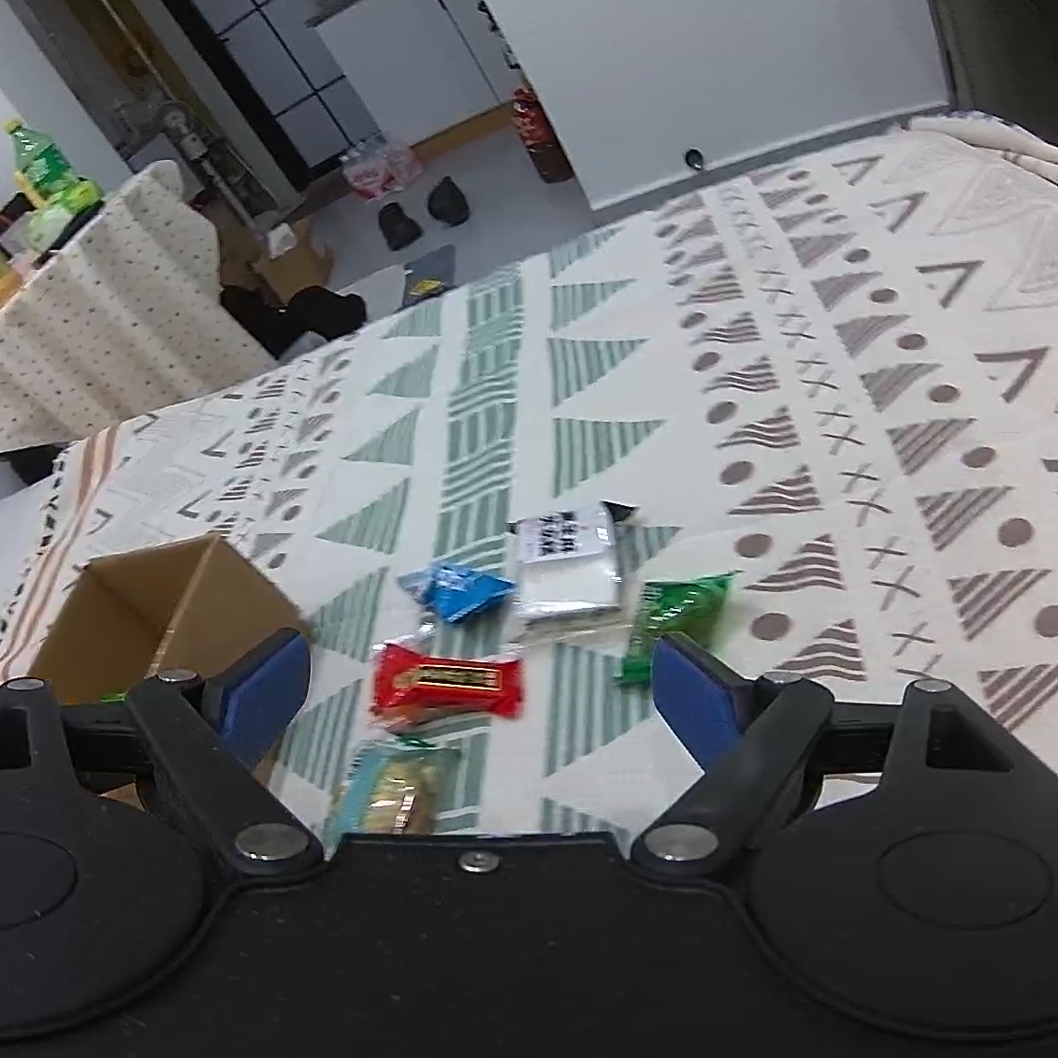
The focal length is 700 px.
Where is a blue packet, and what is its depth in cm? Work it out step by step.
Position in the image: (456, 592)
Opposite edges: (444, 620), (461, 566)
Span in the image = √((461 - 444)² + (620 - 566)²) = 57 px
Actual span ≈ 3.0 cm
Depth = focal length × actual span / span in the image = 700 × 3.0 / 57 = 36.8 cm
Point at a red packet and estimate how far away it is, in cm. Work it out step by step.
Position in the image: (413, 681)
Opposite edges: (375, 678), (521, 681)
Span in the image = √((521 - 375)² + (681 - 678)²) = 146 px
Actual span ≈ 7.0 cm
Depth = focal length × actual span / span in the image = 700 × 7.0 / 146 = 33.6 cm
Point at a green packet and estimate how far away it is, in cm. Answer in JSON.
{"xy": [689, 609], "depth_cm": 27.5}
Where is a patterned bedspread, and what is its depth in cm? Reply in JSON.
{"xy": [891, 381], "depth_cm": 32.3}
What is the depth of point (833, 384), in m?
0.346
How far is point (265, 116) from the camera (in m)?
3.030
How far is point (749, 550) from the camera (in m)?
0.311
